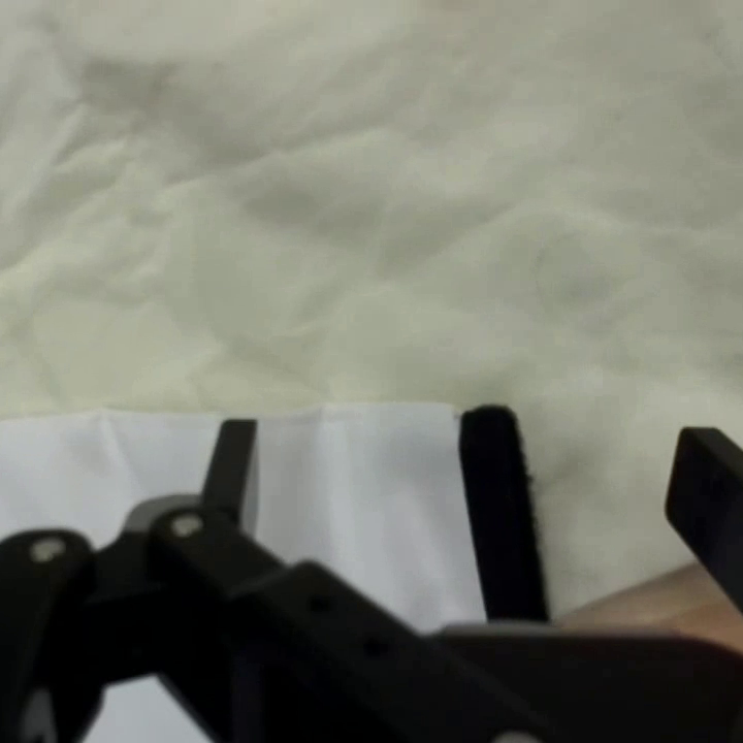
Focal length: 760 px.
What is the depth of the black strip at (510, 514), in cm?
19.6
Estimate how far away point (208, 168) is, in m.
0.229
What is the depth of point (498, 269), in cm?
20.9
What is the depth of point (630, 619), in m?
0.208
